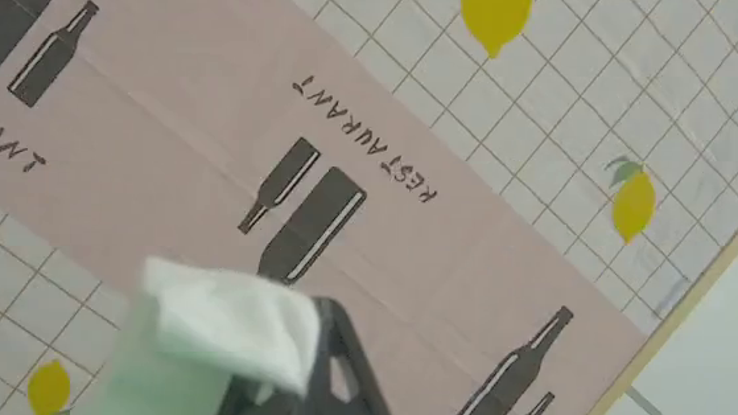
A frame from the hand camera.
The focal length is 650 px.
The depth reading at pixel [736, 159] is 30.8 in.
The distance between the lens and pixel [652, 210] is 29.7 in.
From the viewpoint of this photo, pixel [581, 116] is 28.0 in away.
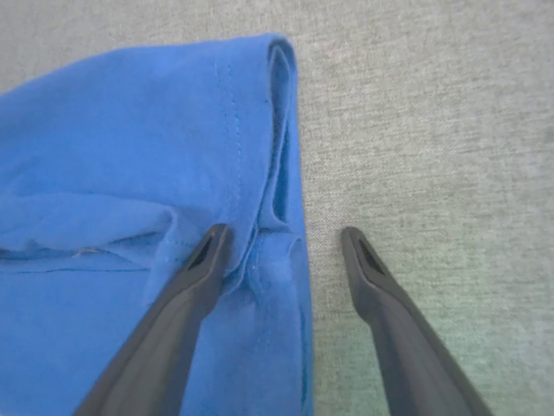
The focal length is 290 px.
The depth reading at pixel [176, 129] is 4.3 in.
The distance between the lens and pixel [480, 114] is 3.6 in.
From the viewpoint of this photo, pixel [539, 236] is 3.3 in away.
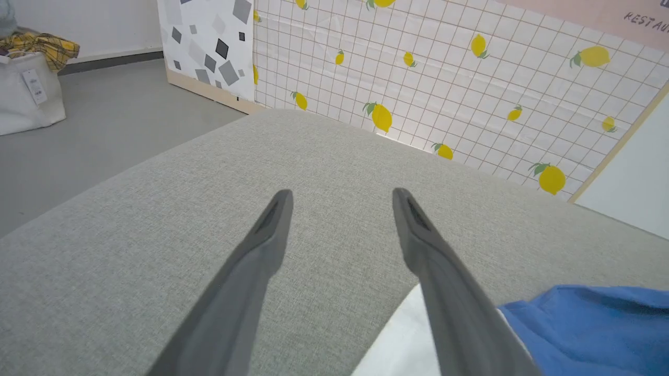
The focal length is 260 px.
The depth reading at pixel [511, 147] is 32.1 in.
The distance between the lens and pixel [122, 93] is 47.4 in.
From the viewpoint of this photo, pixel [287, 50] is 38.3 in away.
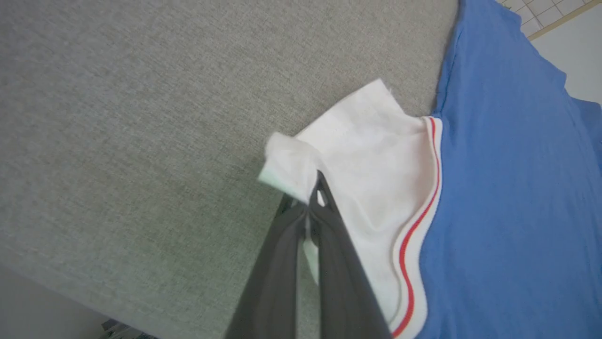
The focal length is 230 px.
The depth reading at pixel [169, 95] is 4.5 in.
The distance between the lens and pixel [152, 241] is 4.1 in.
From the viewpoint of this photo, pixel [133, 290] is 3.9 in away.
